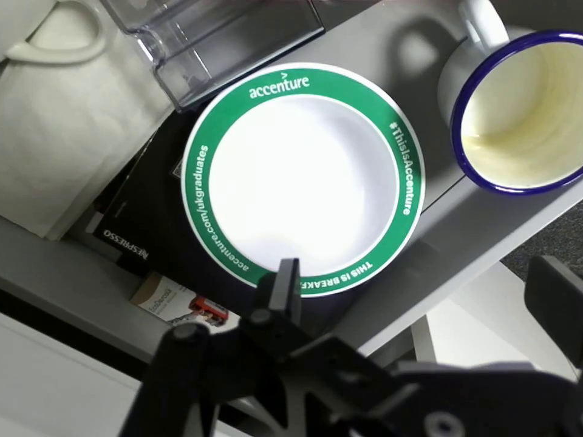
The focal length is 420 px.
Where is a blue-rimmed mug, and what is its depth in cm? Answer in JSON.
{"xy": [542, 116], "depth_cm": 28.8}
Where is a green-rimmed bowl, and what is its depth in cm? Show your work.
Pixel: (302, 182)
Opposite edges: (184, 153), (422, 203)
Size in pixels = √((422 − 184)² + (203 − 153)²) = 243 px
Real size ≈ 16.4 cm
Depth = focal length × real size ÷ size in pixels = 420 × 16.4 ÷ 243 = 28.3 cm
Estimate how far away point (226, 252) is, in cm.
29.8
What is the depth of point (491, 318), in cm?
47.6
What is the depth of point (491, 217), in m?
0.30
